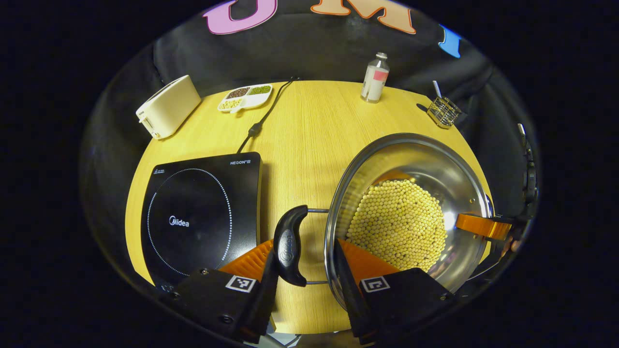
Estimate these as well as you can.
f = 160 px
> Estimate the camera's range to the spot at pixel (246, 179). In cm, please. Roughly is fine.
20 centimeters, roughly.
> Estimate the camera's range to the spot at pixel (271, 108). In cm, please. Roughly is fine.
36 centimeters, roughly.
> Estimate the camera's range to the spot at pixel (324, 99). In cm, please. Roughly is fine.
39 centimeters, roughly.
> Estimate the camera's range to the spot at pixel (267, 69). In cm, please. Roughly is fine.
38 centimeters, roughly.
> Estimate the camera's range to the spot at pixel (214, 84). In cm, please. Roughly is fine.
40 centimeters, roughly.
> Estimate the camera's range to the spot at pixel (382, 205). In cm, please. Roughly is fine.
19 centimeters, roughly.
